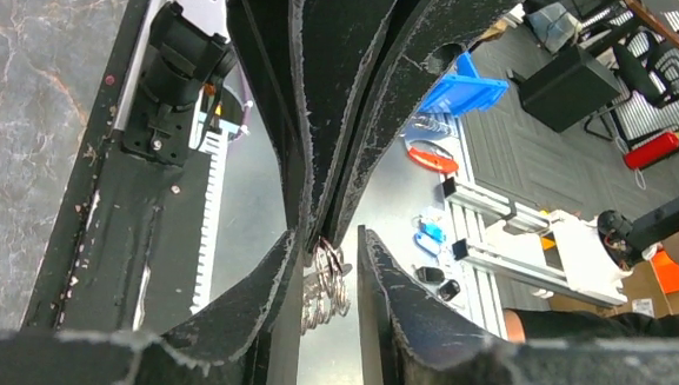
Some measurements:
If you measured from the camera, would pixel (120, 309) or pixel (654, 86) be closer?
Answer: pixel (120, 309)
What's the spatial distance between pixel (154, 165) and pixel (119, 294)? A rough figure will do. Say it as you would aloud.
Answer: six inches
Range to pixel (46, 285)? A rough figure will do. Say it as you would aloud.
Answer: seventeen inches
